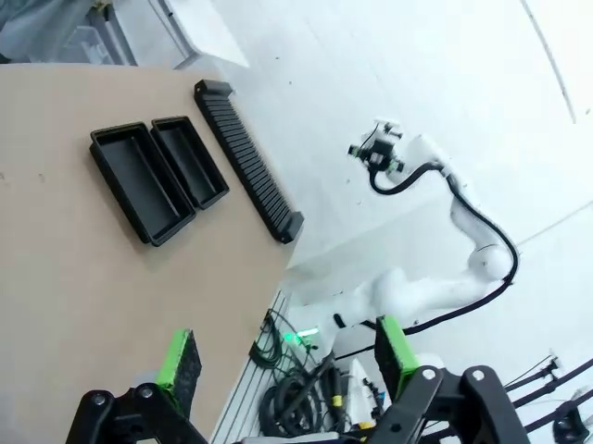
In terms of distance to the camera, which is greater: point (356, 234) or point (294, 385)? -> point (356, 234)
In terms of distance to the camera, which is greater: point (295, 85) or point (475, 293)? -> point (295, 85)
What's the z-distance of point (514, 284) from the camera? -> 1.88 metres
Estimate how far from the lens point (484, 317) is. -> 2.00 metres
Give the 3D distance separating point (356, 234) and point (294, 164). -> 0.57 metres
Using depth, how far is point (484, 317) from point (294, 385)? -> 1.75 metres
